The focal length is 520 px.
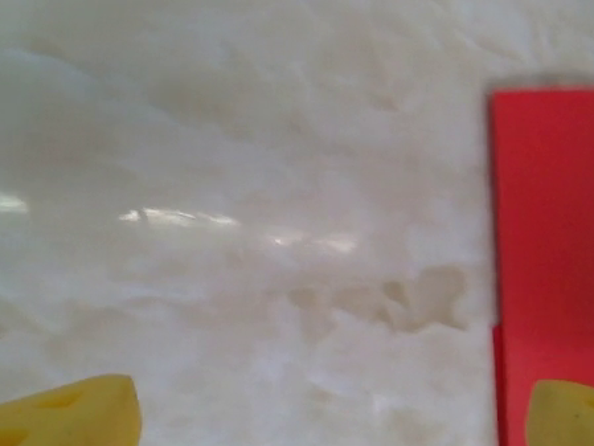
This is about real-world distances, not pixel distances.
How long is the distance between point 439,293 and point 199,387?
0.098m

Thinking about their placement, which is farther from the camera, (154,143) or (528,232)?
(528,232)

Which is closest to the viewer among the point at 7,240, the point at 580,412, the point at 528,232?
the point at 580,412

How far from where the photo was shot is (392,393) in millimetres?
200

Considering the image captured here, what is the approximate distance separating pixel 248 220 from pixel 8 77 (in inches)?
3.10

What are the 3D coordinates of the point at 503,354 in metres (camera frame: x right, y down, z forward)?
(0.089, 0.057, 0.220)

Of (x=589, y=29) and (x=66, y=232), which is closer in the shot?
(x=66, y=232)

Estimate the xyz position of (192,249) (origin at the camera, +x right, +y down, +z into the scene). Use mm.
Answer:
(-33, 8, 167)

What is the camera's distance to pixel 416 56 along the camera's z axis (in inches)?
7.55

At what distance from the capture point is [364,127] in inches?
7.32

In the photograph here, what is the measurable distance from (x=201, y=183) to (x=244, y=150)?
0.69 inches

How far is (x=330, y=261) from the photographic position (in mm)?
185

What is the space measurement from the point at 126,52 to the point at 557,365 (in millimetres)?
213

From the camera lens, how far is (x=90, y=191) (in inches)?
6.09

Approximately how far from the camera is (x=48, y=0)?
14.6 centimetres

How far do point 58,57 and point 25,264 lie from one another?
5.9cm

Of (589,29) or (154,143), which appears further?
(589,29)

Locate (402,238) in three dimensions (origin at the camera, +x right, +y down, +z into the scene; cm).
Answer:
(4.0, 0.6, 19.6)

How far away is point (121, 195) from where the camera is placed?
0.518ft

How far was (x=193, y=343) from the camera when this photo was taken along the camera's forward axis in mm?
170

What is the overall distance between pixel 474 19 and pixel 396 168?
6.9 centimetres

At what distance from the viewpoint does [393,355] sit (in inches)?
7.83

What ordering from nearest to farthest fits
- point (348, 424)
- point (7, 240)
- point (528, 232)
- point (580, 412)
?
point (580, 412) < point (7, 240) < point (348, 424) < point (528, 232)
